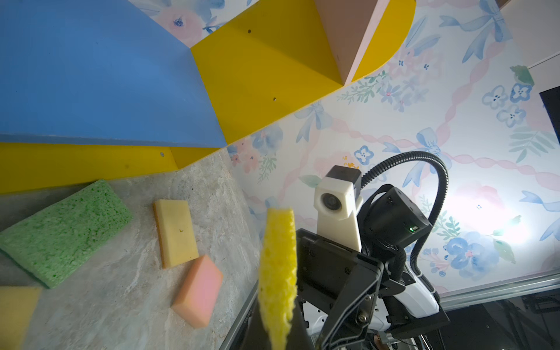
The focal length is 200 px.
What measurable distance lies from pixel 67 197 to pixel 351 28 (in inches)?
15.29

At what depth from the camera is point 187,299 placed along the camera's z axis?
33.7 cm

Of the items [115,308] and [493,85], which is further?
[493,85]

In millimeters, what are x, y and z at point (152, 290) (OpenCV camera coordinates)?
(-198, 166, 316)

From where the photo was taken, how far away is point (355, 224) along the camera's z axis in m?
0.199

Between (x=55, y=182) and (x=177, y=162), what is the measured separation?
0.214m

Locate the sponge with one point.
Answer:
(278, 266)

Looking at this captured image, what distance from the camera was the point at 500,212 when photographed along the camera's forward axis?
605 millimetres

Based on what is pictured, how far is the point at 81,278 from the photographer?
0.793ft

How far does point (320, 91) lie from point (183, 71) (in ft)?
0.816

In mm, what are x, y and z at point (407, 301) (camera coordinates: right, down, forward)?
(254, 218, 376)

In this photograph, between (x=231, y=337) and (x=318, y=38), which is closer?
(x=318, y=38)

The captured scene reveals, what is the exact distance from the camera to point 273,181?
79.0cm

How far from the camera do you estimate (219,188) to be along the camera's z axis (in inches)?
23.77

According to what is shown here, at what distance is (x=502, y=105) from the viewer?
58.3cm

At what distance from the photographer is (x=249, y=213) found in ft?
2.397

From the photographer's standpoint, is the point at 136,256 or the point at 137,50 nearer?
the point at 137,50

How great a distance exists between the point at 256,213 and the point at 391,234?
62.4cm
